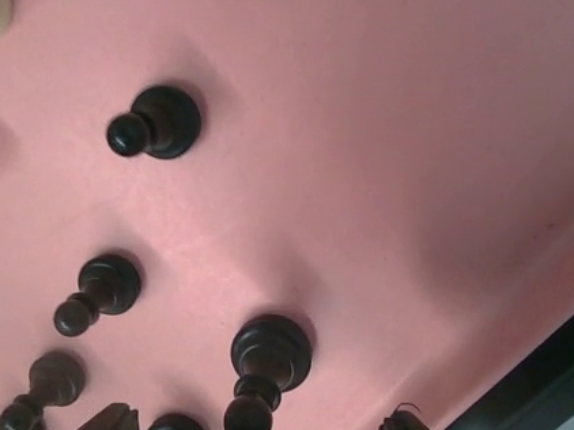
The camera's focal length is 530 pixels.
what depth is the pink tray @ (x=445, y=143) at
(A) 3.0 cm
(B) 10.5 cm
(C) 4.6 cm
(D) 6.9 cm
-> (B)
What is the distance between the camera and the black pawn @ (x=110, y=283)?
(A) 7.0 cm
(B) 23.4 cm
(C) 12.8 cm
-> (C)
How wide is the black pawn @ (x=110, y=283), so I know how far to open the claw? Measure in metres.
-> 0.013 m
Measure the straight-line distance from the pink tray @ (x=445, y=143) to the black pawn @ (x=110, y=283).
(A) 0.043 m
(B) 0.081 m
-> (B)
